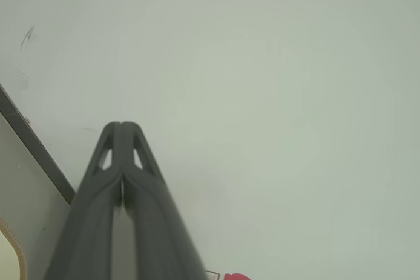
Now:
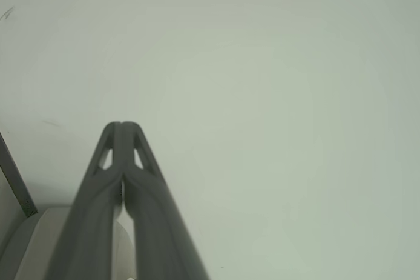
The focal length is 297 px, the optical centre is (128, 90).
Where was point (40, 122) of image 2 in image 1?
[78, 130]
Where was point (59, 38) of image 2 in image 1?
[80, 47]
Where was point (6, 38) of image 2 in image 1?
[33, 57]
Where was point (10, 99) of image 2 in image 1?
[47, 113]
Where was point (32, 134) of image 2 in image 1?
[73, 143]
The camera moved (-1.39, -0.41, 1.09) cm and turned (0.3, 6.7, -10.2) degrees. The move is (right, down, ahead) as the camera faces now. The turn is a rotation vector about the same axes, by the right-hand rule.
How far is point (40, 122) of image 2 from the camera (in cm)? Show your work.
Same point in image 1: (78, 130)
Lens distortion: small
With the camera's turn undone = (78, 130) rotated by (-0.3, -6.7, 10.2) degrees = (35, 120)
Disparity in x = 35 - 40 = -5 px, too small to triangulate
Depth ≈ 72.0 cm
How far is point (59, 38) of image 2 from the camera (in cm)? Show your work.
Same point in image 1: (80, 47)
Lens distortion: small
With the camera's turn undone = (80, 47) rotated by (-0.3, -6.7, 10.2) degrees = (52, 36)
Disparity in x = 52 - 59 = -7 px, too small to triangulate
Depth ≈ 58.7 cm
